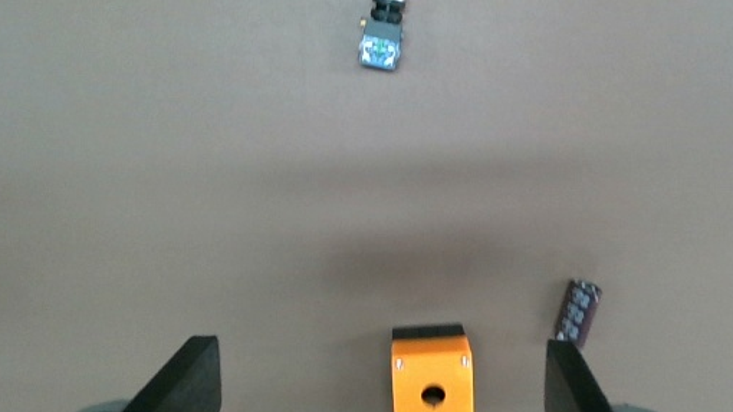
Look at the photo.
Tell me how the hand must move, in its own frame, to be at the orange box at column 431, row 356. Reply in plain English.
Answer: The TCP reaches the orange box after a tool-frame translation of 20 mm right, 162 mm down and 317 mm forward.
